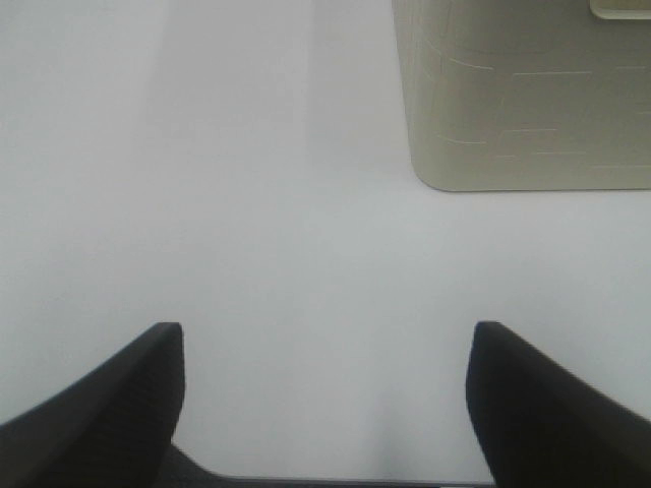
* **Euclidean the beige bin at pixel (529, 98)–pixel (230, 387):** 26.1 cm.
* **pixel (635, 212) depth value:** 39.2 cm.
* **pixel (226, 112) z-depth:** 45.9 cm.
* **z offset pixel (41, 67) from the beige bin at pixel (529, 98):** 17.8 cm.
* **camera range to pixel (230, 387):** 32.7 cm.
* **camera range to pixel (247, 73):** 48.6 cm.
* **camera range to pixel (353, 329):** 34.5 cm.
